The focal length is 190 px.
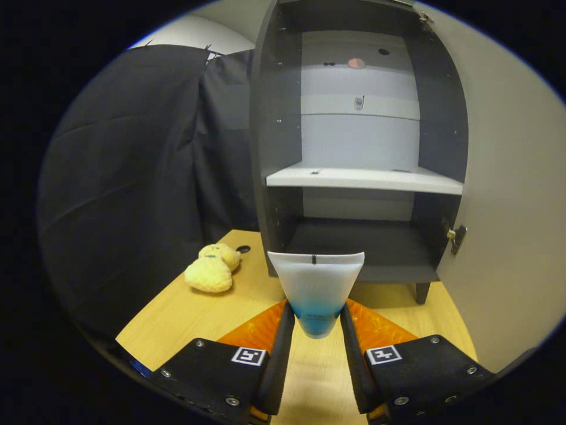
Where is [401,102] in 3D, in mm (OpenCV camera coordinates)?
(289, -341, 341)

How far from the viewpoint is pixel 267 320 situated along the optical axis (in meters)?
0.11

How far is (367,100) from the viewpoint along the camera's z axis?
14.63 inches

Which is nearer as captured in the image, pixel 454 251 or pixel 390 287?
pixel 454 251

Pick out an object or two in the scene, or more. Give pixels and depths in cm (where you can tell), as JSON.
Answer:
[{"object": "white shelf", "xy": [363, 177], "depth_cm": 24.3}, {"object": "fuzzy yellow plush toy", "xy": [212, 268]}, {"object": "soft squeeze tube", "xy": [316, 283]}, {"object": "open cabinet", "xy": [362, 147], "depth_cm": 43.2}, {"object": "wood-grain table", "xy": [185, 313], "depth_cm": 36.1}]

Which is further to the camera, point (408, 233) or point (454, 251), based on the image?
point (408, 233)

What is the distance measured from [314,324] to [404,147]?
49.5cm

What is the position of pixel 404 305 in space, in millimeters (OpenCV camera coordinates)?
(269, 253, 323)

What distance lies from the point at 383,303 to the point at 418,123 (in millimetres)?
538

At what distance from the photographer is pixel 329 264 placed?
9.0 centimetres

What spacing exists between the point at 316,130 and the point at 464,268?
0.48 metres

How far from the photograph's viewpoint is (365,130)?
1.343ft

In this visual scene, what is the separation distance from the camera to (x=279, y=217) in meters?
0.39

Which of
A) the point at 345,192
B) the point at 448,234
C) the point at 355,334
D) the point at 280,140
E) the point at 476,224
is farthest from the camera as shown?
the point at 345,192

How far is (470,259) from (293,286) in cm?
28.4

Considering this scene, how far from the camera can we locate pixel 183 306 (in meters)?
0.39

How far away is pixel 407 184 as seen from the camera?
0.712 ft

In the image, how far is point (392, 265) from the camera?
31.5cm
